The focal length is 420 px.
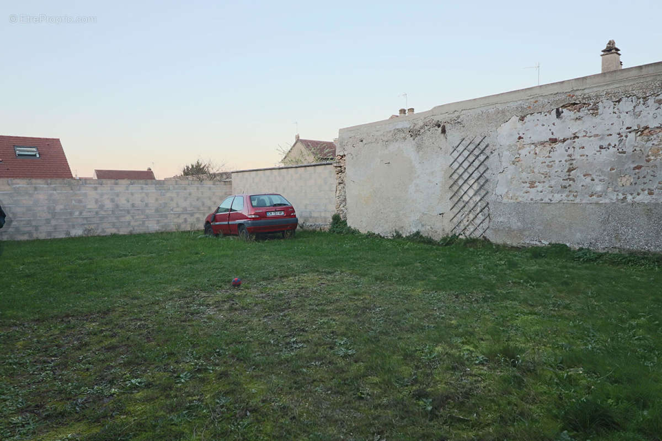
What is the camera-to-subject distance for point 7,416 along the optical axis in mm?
2895

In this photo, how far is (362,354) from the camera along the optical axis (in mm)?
3777

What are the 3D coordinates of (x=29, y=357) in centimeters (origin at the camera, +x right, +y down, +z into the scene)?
(-289, 131, 401)

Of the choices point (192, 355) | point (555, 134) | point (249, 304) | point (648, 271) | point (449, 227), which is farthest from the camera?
point (449, 227)

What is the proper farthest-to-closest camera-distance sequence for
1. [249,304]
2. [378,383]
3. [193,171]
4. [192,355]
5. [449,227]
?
1. [193,171]
2. [449,227]
3. [249,304]
4. [192,355]
5. [378,383]

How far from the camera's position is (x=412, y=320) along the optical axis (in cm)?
471

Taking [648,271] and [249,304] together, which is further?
[648,271]

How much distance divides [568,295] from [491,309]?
1368 mm

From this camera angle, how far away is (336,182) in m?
13.9

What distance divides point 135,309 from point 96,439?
3.15 m

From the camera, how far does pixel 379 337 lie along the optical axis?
13.8 feet

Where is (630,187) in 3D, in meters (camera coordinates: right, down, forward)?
(5.50, -0.60, 7.68)

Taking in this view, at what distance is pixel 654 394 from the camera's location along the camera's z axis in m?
2.77

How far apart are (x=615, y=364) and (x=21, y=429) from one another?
14.1 ft

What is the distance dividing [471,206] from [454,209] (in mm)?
461

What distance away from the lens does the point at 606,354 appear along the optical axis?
139 inches

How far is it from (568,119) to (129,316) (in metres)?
8.63

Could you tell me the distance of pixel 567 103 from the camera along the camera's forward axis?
8453mm

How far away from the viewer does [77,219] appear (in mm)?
14547

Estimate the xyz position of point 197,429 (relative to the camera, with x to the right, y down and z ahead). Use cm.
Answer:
(-85, 133, 266)

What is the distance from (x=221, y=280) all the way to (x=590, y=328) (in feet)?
17.6

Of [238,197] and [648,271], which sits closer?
[648,271]
